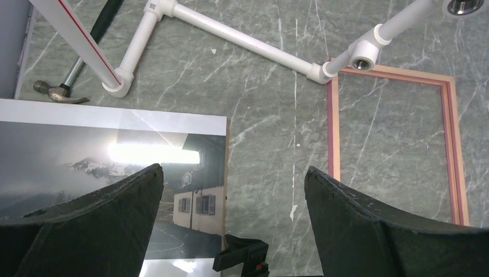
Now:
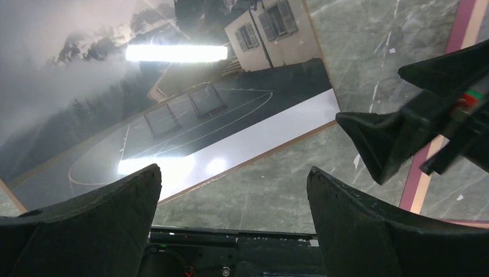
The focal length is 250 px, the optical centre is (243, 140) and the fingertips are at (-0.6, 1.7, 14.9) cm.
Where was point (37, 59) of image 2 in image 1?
[61, 159]
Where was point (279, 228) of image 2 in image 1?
out of view
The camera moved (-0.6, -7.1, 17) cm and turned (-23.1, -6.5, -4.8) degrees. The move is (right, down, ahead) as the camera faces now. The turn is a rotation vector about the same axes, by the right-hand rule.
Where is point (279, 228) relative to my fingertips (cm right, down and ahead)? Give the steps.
Same point in image 1: out of view, so can't triangulate
Estimated depth ≈ 34.6 cm
Right of the camera = (x - centre x) * depth / focal length = (279 - 243) * 34.6 / 250 = 5.0 cm
Down from the camera = (y - centre y) * depth / focal length = (228 - 140) * 34.6 / 250 = 12.2 cm
Offset = (right, down, depth) - fingertips = (5.0, 12.2, 34.6) - (-0.6, 1.7, 14.9) = (5.6, 10.5, 19.7) cm
Between the fingers? no
